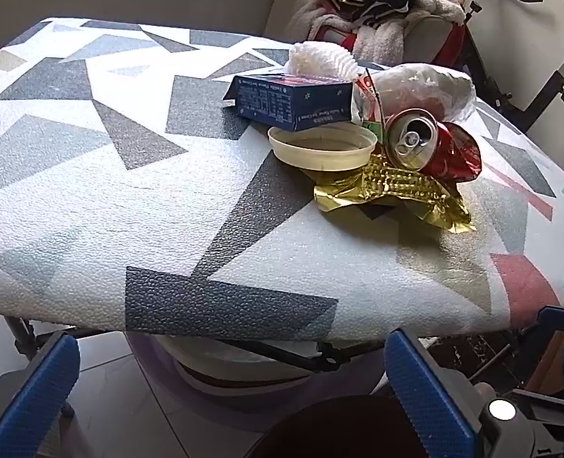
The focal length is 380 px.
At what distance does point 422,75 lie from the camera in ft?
1.032

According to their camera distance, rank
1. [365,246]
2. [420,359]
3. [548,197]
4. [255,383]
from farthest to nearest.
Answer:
[255,383]
[548,197]
[365,246]
[420,359]

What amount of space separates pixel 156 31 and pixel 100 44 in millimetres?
135

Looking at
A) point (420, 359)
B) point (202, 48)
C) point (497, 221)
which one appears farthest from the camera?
point (202, 48)

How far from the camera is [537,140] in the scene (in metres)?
1.382

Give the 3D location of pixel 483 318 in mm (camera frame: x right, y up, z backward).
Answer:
(149, -64, -244)

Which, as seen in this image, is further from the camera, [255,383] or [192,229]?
[255,383]

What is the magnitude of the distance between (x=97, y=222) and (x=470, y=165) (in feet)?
1.022

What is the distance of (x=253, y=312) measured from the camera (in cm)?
20.1

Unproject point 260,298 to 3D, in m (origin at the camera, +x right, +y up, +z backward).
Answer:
(-0.011, -0.038, -0.206)

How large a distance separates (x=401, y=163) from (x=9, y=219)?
0.299 metres

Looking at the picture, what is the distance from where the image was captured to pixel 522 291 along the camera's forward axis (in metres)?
0.269

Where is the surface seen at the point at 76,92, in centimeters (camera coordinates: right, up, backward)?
(-20.7, 14.2, -33.0)

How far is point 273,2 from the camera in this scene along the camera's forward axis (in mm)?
1275

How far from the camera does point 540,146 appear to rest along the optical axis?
1.376 m

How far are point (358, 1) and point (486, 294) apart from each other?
1.096 m

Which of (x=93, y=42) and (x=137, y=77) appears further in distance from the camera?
(x=93, y=42)

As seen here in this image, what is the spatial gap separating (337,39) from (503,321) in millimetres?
1112

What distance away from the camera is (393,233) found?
0.277 m

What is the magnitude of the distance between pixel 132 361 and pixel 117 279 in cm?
53.6

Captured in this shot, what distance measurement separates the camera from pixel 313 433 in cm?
34.7

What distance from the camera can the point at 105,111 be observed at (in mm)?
314

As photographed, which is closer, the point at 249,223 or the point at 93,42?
the point at 249,223
